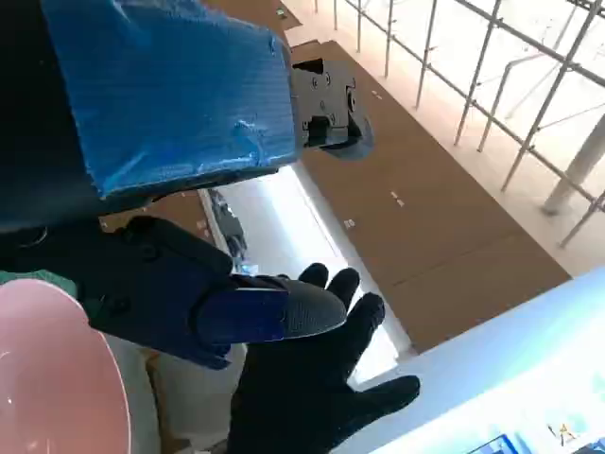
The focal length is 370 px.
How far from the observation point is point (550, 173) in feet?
8.132

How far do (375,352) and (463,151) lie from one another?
1.752 metres

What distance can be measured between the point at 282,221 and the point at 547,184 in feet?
5.855

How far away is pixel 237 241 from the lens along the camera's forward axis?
2190 millimetres

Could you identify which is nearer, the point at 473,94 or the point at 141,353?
the point at 141,353

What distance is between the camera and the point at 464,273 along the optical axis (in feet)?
6.066

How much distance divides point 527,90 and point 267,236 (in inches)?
79.01

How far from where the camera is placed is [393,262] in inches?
76.12

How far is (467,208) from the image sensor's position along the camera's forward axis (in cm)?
205.1

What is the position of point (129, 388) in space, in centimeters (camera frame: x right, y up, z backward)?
(-56.5, -52.4, -121.2)

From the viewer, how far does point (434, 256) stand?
1.917 meters

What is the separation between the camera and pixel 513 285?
178.8 centimetres

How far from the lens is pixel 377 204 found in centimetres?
214.1

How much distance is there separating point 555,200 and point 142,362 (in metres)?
2.495

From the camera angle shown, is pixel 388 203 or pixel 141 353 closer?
pixel 141 353

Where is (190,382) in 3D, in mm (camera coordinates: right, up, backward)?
(-423, -584, -1406)

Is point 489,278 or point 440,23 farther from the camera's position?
point 440,23
